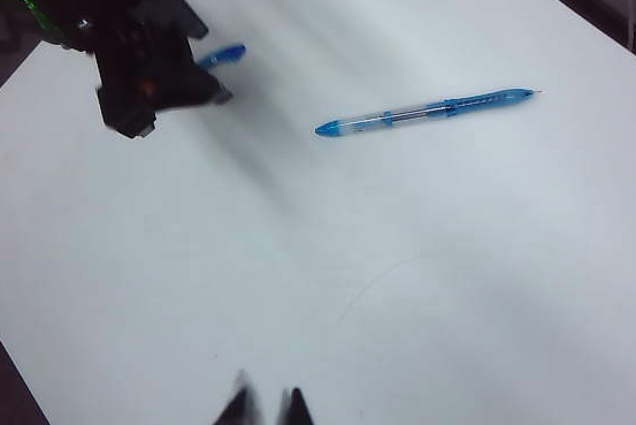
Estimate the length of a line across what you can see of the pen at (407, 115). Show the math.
True size ≈ 14.3 cm
Opposite edges: (315, 132), (537, 92)
Size in the image = √((537 − 315)² + (132 − 92)²) = 226 px
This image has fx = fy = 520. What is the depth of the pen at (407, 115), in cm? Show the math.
Distance from the camera = focal length × true size ÷ size in the image = 520 × 14.3 ÷ 226 = 32.9 cm
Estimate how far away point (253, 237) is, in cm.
35.4
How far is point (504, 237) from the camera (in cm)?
31.1
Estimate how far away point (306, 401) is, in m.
0.32
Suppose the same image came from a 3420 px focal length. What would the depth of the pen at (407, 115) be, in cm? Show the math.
Distance from the camera = focal length × true size ÷ size in the image = 3420 × 14.3 ÷ 226 = 216.4 cm
